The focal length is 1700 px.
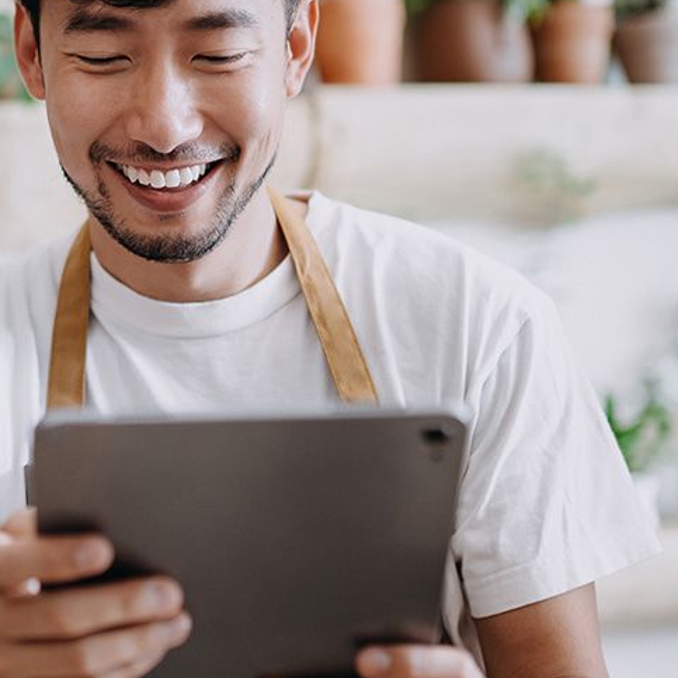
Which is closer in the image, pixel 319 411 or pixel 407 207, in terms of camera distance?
pixel 319 411

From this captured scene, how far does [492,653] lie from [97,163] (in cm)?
55

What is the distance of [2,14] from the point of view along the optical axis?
9.81ft

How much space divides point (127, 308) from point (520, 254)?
200 cm

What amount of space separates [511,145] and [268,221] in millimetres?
1693

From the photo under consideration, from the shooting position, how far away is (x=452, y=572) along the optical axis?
60.2 inches

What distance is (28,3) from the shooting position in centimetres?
155

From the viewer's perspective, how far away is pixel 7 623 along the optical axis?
1.04 meters

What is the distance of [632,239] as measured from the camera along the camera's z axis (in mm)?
3666

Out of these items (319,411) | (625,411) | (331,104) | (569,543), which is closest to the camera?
(319,411)

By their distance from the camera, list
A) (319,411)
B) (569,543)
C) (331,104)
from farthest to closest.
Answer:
(331,104) → (569,543) → (319,411)

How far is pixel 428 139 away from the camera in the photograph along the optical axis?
3147 mm

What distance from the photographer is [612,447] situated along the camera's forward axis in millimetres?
1525

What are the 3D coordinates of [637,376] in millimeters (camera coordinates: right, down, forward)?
(647, 82, 3664)

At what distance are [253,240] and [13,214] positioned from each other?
51.7 inches

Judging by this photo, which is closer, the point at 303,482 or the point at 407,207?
the point at 303,482

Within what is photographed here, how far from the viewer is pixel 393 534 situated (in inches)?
40.9

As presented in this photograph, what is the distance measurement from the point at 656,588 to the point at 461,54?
3.62 feet

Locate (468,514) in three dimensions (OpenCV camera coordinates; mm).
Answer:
(114, 154, 1493)

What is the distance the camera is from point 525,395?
4.98ft

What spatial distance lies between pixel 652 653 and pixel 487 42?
1.36m

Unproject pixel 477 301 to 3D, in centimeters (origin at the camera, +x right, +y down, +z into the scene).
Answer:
(13, -3, 156)
